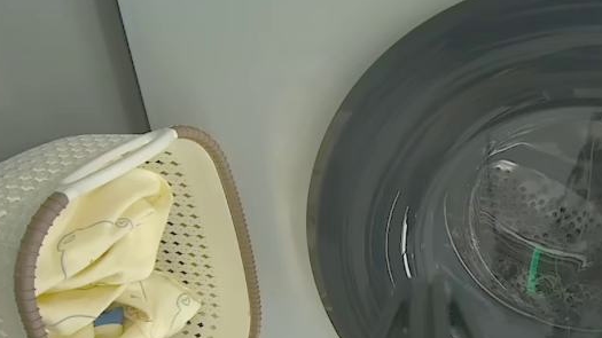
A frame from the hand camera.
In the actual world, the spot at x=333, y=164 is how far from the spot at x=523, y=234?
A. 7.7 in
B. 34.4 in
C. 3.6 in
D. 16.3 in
A
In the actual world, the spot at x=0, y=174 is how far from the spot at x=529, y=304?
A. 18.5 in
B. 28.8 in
A
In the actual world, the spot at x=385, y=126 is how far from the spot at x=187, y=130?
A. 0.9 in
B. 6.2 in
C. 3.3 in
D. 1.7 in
B
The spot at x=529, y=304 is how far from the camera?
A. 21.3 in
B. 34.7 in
A
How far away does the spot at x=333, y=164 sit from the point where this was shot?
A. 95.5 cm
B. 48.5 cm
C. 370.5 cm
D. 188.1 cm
B
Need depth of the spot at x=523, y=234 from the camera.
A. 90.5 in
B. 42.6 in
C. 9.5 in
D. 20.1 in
D
